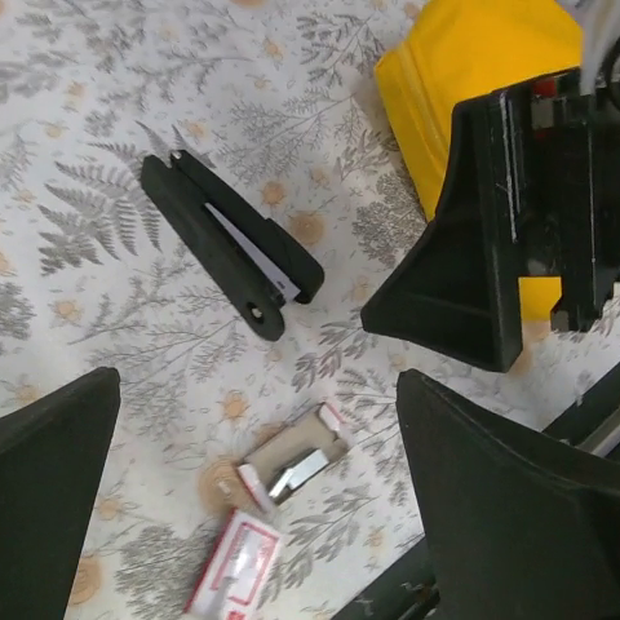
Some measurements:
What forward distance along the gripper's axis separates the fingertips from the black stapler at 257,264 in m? 0.176
